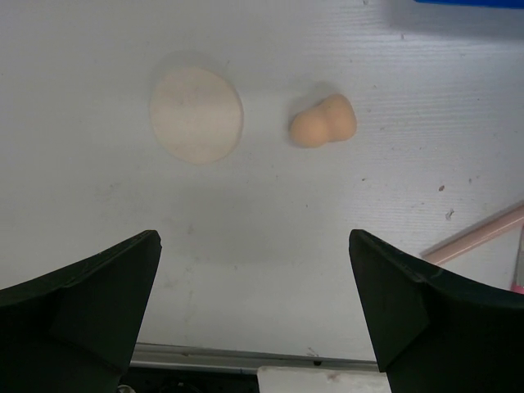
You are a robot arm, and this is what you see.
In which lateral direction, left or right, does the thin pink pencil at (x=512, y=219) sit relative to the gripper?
Right
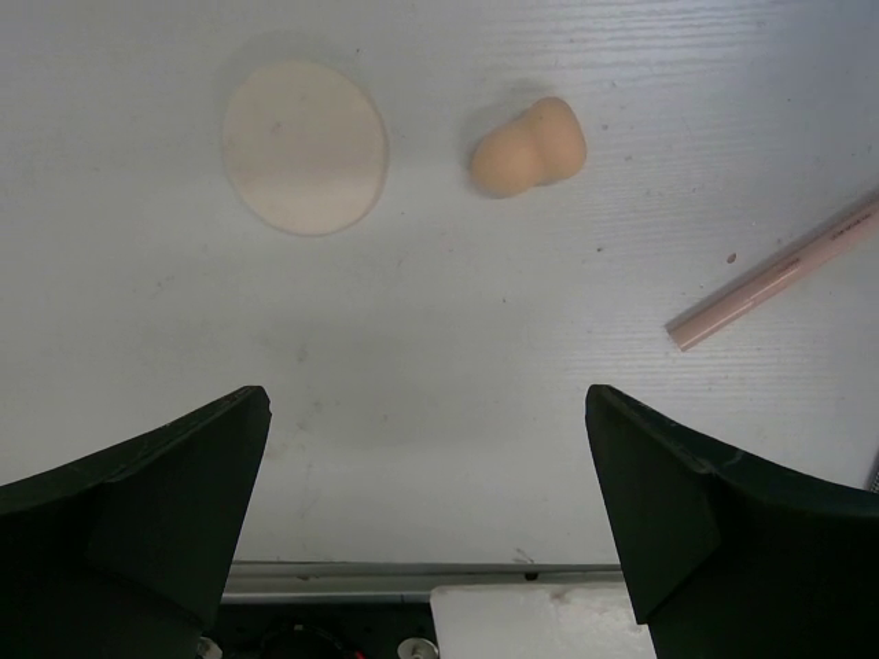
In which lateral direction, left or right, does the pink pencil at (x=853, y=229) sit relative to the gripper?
Right
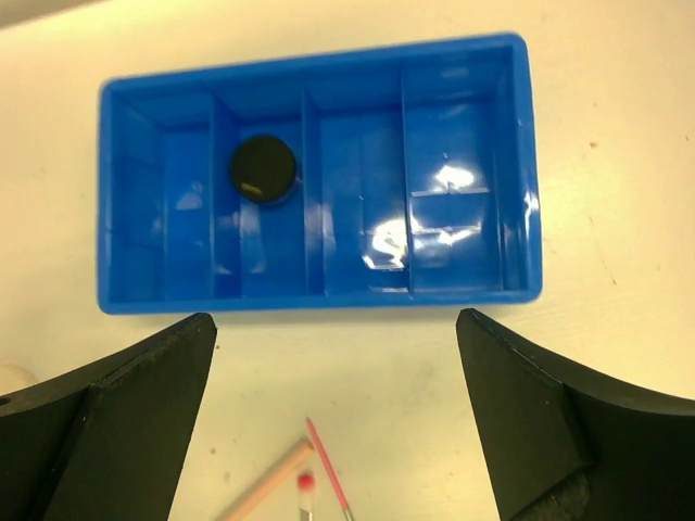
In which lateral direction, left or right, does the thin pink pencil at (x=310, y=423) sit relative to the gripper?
Left
